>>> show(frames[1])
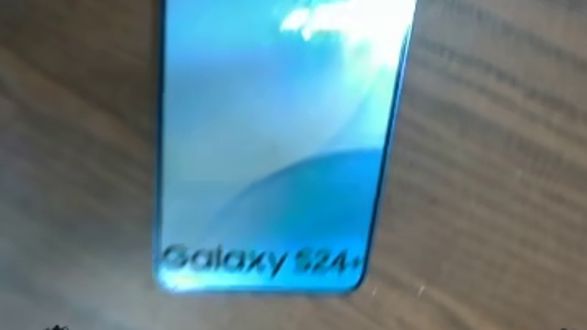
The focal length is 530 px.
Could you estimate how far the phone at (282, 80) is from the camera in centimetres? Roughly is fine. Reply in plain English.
The range from the camera to the phone at (282, 80) is 16 cm.
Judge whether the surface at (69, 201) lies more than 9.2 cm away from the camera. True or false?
True.
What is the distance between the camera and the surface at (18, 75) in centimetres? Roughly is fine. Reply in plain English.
The camera's distance to the surface at (18, 75) comes out to 16 cm.
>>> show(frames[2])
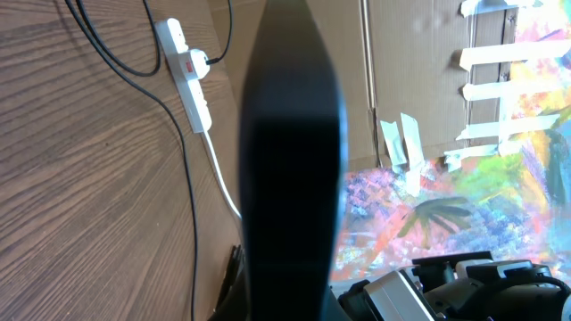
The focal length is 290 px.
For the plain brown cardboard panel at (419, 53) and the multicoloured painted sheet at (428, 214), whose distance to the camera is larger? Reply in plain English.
Comparing the plain brown cardboard panel at (419, 53) with the multicoloured painted sheet at (428, 214), the object at greater depth is the multicoloured painted sheet.
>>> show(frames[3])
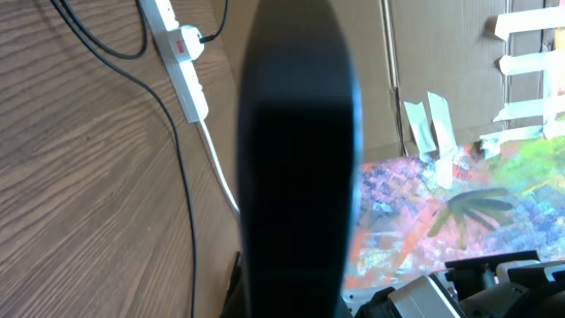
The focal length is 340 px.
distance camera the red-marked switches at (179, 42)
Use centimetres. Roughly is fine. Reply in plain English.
Along the camera's viewing axis, the red-marked switches at (179, 42) are 50 cm out.
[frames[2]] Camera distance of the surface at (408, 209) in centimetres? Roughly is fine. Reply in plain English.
Relative to the camera, the surface at (408, 209) sits at a depth of 113 cm.
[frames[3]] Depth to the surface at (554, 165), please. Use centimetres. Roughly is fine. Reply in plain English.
The z-distance from the camera to the surface at (554, 165) is 103 cm.
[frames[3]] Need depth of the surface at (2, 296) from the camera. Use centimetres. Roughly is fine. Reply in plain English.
Measured from the camera, the surface at (2, 296) is 23 cm away.
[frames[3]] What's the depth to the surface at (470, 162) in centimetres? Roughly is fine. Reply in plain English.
The camera is separated from the surface at (470, 162) by 104 cm.
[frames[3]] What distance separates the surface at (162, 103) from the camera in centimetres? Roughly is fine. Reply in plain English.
The distance between the lens and the surface at (162, 103) is 49 cm.
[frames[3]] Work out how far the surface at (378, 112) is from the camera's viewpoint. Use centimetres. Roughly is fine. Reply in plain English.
From where the picture was taken, the surface at (378, 112) is about 98 cm away.
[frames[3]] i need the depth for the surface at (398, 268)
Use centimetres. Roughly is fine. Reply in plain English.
From where the picture was taken, the surface at (398, 268) is about 124 cm away.
